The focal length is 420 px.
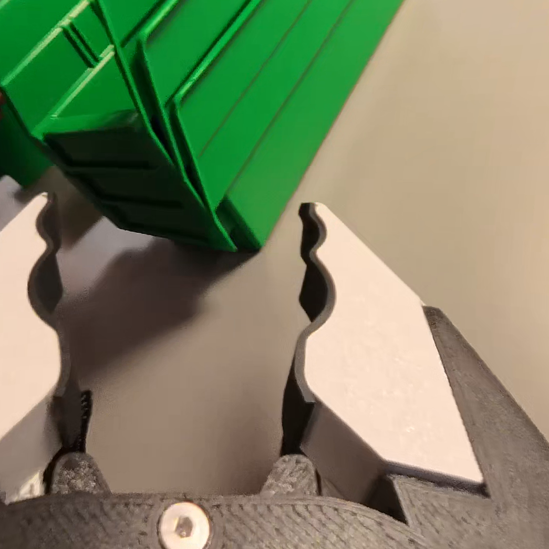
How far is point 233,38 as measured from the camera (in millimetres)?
168

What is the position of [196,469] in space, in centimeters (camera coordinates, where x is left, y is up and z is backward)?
(3.3, -7.9, -17.7)

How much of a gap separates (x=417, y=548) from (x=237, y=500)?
2.1cm

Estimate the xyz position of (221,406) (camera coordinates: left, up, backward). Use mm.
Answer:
(25, -57, -188)

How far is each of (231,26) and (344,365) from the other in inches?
5.72

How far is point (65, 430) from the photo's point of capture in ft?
0.232

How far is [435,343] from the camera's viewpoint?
92mm

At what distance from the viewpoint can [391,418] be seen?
7.6cm

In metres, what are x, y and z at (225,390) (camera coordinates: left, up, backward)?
(0.024, -0.051, -0.193)

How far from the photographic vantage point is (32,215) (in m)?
0.104

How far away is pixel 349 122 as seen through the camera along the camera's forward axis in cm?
26.3

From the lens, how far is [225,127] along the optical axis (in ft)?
0.583

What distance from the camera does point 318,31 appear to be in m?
0.224

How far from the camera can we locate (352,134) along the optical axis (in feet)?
0.839
